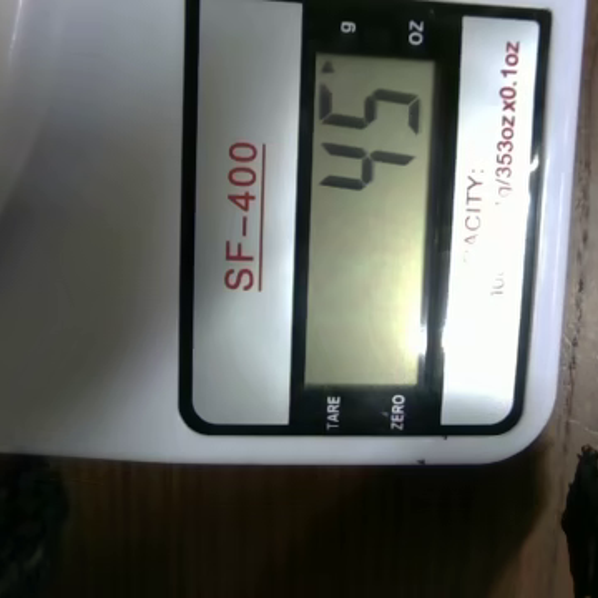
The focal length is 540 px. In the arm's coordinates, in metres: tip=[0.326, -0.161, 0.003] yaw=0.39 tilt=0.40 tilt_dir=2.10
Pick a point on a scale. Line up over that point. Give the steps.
Scale: pixel (309, 321)
Spot straight below the gripper: (316, 470)
Offset right in the picture ≈ 0.000 m
Offset up in the picture ≈ 0.030 m
Picture right, in the arm's axes = (cos(yaw), sin(yaw)) = (cos(0.39), sin(0.39)) = (0.925, 0.380)
Picture up, in the arm's axes = (-sin(yaw), cos(yaw)) = (-0.380, 0.925)
Move = offset right × picture right + offset up × picture up = 0.000 × (0.925, 0.380) + 0.030 × (-0.380, 0.925) = (-0.011, 0.028) m
New position = tip + move = (0.326, -0.161) + (-0.011, 0.028) = (0.315, -0.133) m
Distance to move = √((-0.011)² + 0.028²) = 0.030 m
Lined up before moving (within 0.02 m)? 0.030 ≥ 0.02, so no
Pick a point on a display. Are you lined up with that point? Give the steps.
Display: pixel (366, 333)
Spot straight below the gripper: (316, 470)
Offset right in the picture ≈ 0.009 m
Offset up in the picture ≈ 0.029 m
Picture right, in the arm's axes = (cos(yaw), sin(yaw)) = (cos(0.39), sin(0.39)) = (0.925, 0.380)
Picture up, in the arm's axes = (-sin(yaw), cos(yaw)) = (-0.380, 0.925)
Move = offset right × picture right + offset up × picture up = 0.009 × (0.925, 0.380) + 0.029 × (-0.380, 0.925) = (-0.003, 0.030) m
New position = tip + move = (0.326, -0.161) + (-0.003, 0.030) = (0.323, -0.131) m
Distance to move = √((-0.003)² + 0.030²) = 0.030 m
Lined up (within 0.02 m)? 0.030 ≥ 0.02, so no
